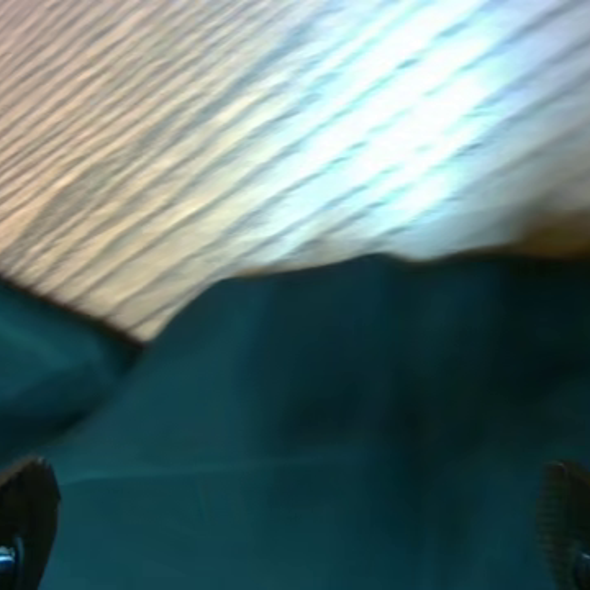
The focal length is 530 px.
Is the gripper going to be short of the dark fabric near (308, 449) even after moving 100 millimeters in the direction it points? Write 1 for yes and 0 for no.

0

With a tolerance of 47 millimeters, is the gripper pointed at the dark fabric near (308, 449)? Write 1 for yes and 0 for no.

0

